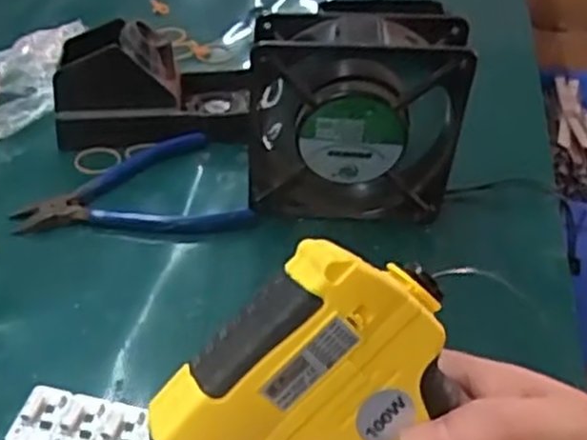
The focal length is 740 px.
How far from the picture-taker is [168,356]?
38.4 centimetres

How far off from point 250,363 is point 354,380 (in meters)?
0.033

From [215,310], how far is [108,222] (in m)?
0.108

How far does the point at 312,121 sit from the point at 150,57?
154 millimetres

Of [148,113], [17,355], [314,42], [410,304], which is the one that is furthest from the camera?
[148,113]

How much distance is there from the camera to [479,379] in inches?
10.14

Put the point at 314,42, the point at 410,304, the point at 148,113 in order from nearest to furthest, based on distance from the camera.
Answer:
the point at 410,304 < the point at 314,42 < the point at 148,113

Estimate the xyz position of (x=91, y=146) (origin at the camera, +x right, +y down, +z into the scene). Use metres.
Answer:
(-0.150, -0.054, 0.537)

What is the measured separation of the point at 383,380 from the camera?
224 mm

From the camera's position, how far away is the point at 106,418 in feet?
1.055

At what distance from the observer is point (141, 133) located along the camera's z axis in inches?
21.18

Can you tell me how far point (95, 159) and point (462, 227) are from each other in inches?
10.23

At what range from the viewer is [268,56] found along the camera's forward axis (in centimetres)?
41.0

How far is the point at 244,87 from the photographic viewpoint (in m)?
0.600

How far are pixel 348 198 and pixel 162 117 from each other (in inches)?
6.07

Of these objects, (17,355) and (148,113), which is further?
(148,113)

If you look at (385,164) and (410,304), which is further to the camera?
(385,164)

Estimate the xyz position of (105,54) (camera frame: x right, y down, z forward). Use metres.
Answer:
(-0.132, -0.115, 0.515)

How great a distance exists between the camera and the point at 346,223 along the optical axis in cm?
48.1

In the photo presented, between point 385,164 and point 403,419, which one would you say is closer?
point 403,419

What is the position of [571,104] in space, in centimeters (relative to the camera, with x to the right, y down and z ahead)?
(56.7, -23.4, 165.1)

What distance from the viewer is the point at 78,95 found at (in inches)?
20.67

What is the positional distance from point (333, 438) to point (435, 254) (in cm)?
26.1
